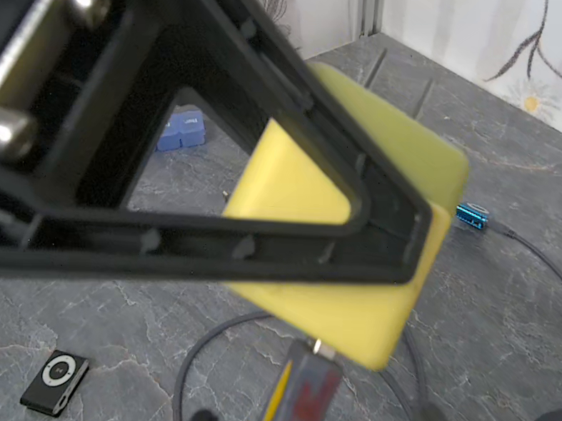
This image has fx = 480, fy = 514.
Depth reading at the surface at x=395, y=302? Reply in plain English. Looking through the camera, the surface at x=395, y=302 is about 8.4cm away.
Which is closer to the camera if you compare the blue connector seen at x=473, y=217 and the surface at x=505, y=166? Reply in plain English. Between the blue connector seen at x=473, y=217 and the surface at x=505, y=166, the one closer to the camera is the blue connector seen at x=473, y=217.
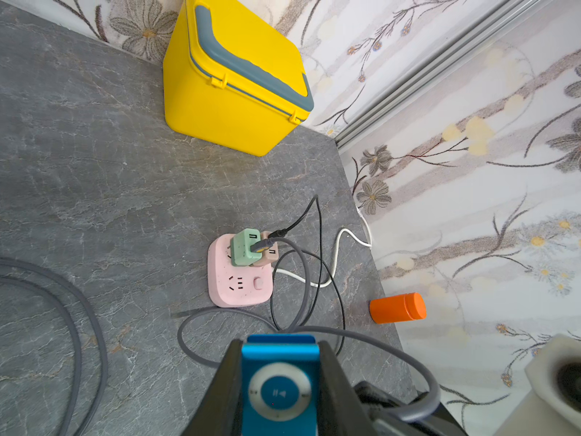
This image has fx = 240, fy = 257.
Depth reading at the table seen at x=38, y=151? Reply in plain English. Looking through the camera, the table seen at x=38, y=151 is about 26.1cm away.
Which is closer to the camera if you compare the surface at x=349, y=364 and the surface at x=71, y=318? Reply in plain English. Between the surface at x=349, y=364 and the surface at x=71, y=318, the one closer to the camera is the surface at x=71, y=318.
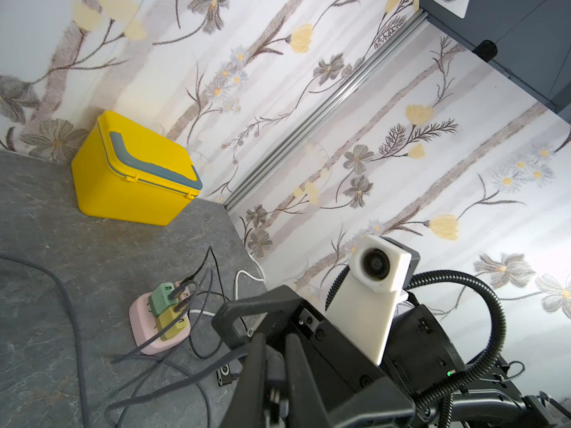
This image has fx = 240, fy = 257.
Depth reading at the strip seen at x=143, y=329? Reply in plain English. Looking through the camera, the strip seen at x=143, y=329 is about 40.3cm away.
Which is closer to the camera if you compare the surface at x=234, y=211 and the surface at x=388, y=136? Reply in plain English. Between the surface at x=234, y=211 and the surface at x=388, y=136, the one closer to the camera is the surface at x=388, y=136.
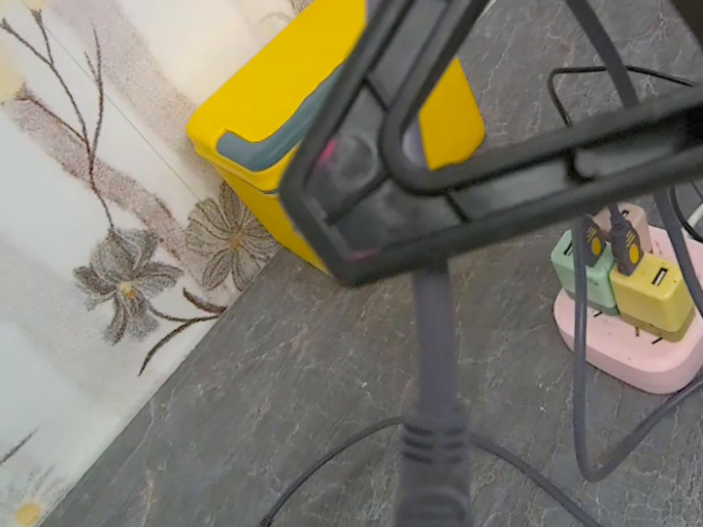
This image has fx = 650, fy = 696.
Depth reading at the pink power strip seen at x=686, y=348? Reply in plain English. Looking through the camera, the pink power strip seen at x=686, y=348 is about 38.0cm away.
Which is closer to the camera if you compare the surface at x=149, y=178 and the surface at x=694, y=444? Reply in plain English. Between the surface at x=149, y=178 and the surface at x=694, y=444, the one closer to the camera is the surface at x=694, y=444.
